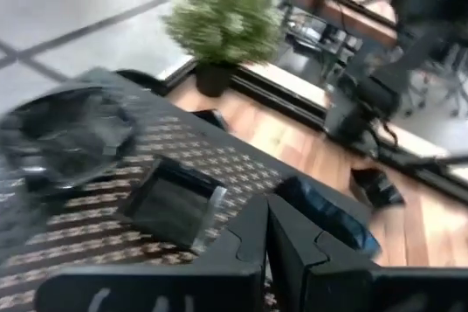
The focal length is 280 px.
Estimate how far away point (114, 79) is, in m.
0.27
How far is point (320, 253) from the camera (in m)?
0.06
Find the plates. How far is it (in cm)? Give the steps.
Location: (173, 201)
Edge pixels: (137, 186), (211, 220)
Span in the image = sqrt((211 - 137)^2 + (220 - 186)^2) = 81 px
Actual span: about 5.8 cm
Depth = focal length * actual span / span in the image = 280 * 5.8 / 81 = 20.0 cm
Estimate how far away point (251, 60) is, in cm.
47.7
